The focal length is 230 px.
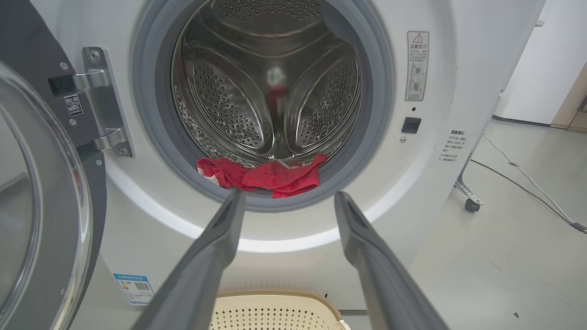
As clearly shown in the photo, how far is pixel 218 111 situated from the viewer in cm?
62.0

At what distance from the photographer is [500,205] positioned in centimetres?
95.1

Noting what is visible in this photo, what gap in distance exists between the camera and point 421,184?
1.040ft

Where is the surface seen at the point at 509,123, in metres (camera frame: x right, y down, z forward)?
(2.245, -0.386, 2.257)

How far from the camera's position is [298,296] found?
0.395m

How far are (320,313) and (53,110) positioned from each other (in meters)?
0.454

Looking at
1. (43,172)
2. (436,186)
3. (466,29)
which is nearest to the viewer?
(43,172)

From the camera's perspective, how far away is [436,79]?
260 mm

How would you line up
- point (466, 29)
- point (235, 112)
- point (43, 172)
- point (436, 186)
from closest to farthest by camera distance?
point (43, 172)
point (466, 29)
point (436, 186)
point (235, 112)

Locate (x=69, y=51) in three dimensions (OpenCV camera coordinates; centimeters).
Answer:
(-23.6, -11.7, 22.5)

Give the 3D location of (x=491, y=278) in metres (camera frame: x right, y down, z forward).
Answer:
(0.572, 0.339, 0.626)

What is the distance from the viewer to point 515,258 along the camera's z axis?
698mm

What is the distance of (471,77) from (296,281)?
41.3 cm

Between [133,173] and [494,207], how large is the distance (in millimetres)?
1253

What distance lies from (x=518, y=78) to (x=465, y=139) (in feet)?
9.731

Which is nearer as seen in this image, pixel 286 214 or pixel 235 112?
pixel 286 214

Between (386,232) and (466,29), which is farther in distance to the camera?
(386,232)

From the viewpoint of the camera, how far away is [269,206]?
1.144 ft

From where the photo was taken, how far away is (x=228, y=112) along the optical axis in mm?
622

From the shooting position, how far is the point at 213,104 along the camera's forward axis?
2.004ft

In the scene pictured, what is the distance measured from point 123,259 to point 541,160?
2286 mm

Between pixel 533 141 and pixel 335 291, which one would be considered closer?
pixel 335 291

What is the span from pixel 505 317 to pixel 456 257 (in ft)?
0.601
